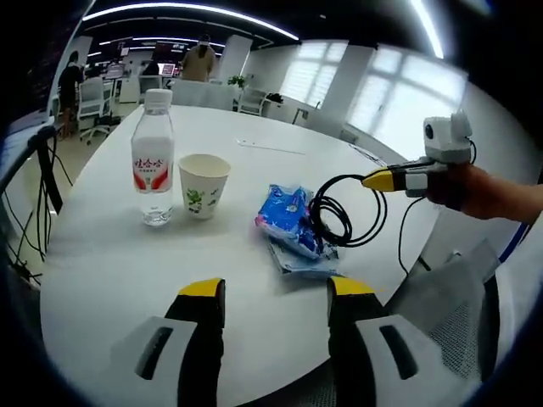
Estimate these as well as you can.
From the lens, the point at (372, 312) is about 0.069 metres away.
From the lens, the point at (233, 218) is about 0.283 metres away.
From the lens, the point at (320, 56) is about 3.014 metres away.
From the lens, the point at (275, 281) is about 0.215 metres away.
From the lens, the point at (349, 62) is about 2.425 metres away.
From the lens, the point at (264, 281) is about 0.210 metres away.
